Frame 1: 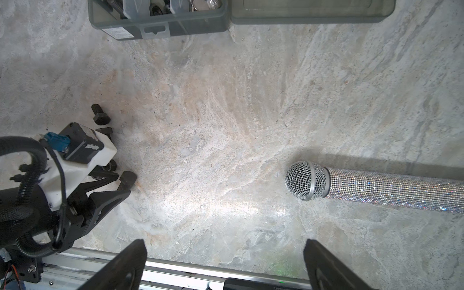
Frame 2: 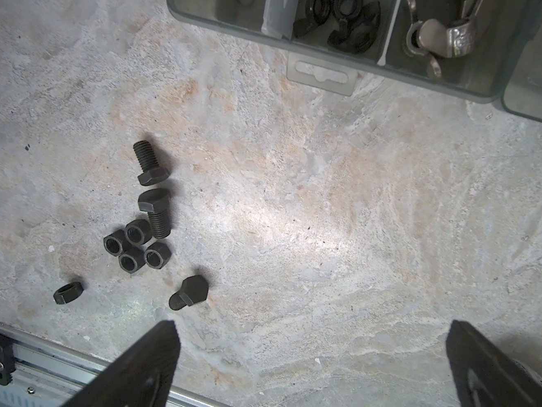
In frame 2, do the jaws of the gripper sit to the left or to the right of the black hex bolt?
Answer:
Right
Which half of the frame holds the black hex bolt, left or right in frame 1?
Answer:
Left
